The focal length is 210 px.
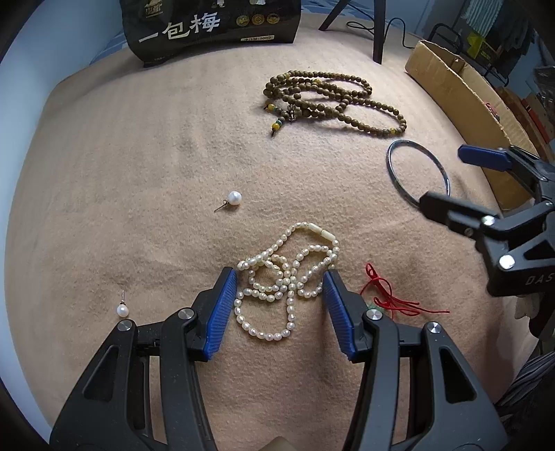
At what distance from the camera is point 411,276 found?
4.81 inches

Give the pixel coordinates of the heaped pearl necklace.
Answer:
(284, 277)

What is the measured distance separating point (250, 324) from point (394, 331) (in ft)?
0.254

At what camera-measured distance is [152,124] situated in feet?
0.518

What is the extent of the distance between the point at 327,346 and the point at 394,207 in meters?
0.105

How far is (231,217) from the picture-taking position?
0.430ft

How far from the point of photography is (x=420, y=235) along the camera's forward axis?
0.133 m

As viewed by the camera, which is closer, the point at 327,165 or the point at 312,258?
the point at 312,258

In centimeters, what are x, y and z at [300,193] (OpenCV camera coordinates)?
(1.5, -1.7, 13.9)

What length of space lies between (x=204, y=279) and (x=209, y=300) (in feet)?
0.109

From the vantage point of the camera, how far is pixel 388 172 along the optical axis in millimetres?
150

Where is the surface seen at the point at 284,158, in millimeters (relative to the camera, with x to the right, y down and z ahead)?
(5, -43, 149)

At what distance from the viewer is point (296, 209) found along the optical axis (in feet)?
0.444

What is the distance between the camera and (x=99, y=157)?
14.3cm

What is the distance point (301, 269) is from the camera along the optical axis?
0.123 m

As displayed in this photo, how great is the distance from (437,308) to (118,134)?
0.313 meters

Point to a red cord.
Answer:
(388, 298)

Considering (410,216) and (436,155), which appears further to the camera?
(436,155)
